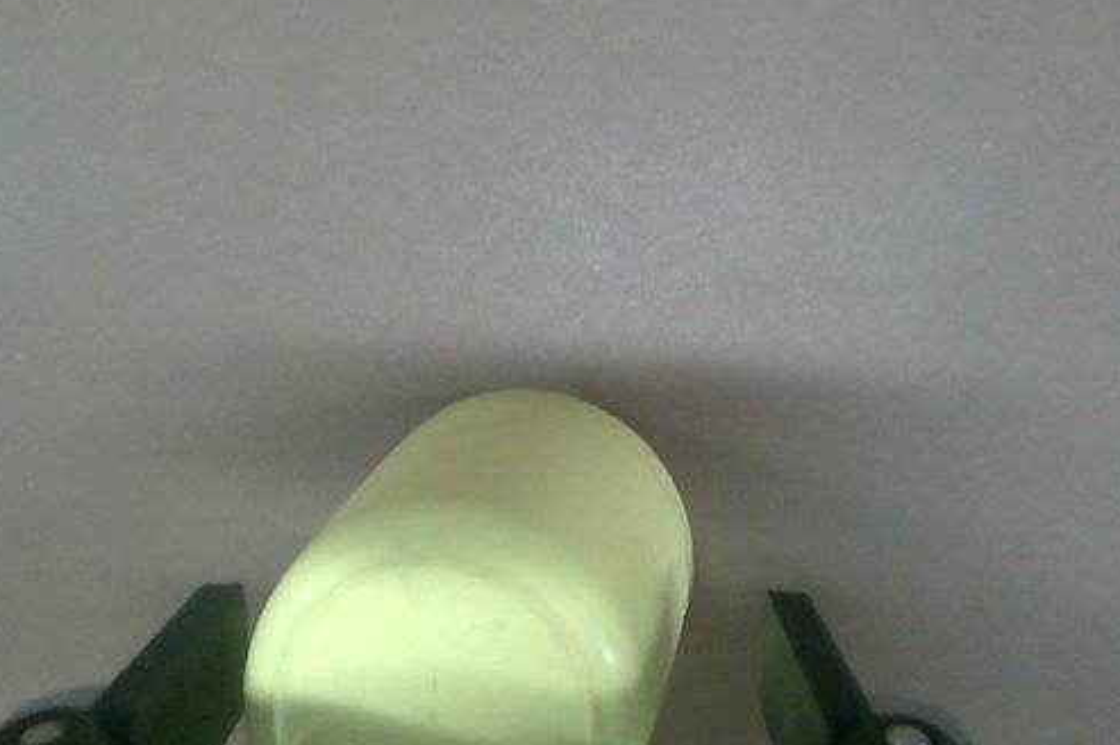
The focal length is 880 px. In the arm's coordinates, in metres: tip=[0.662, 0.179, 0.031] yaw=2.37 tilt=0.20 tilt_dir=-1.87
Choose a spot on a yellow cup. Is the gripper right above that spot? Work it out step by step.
Yellow cup: at (462, 653)
Spot straight below the gripper: (513, 614)
Error right in the image: about 0.002 m
Error up in the image: about 0.010 m, ignoring height (the point only appears below the landing spot because of the viewpoint)
Image right, in the arm's axes = (cos(yaw), sin(yaw)) = (cos(2.37), sin(2.37)) = (-0.717, 0.697)
Image up, in the arm's axes = (-sin(yaw), cos(yaw)) = (-0.697, -0.717)
Move = error right * image right + error up * image up = 0.002 * (-0.717, 0.697) + 0.010 * (-0.697, -0.717) = (-0.008, -0.006) m
Goal = tip + move = (0.662, 0.179) + (-0.008, -0.006) = (0.654, 0.173) m
Length of the move = sqrt((-0.008)^2 + (-0.006)^2) = 0.010 m
Lined up (within 0.02 m)? 0.010 < 0.02, so yes
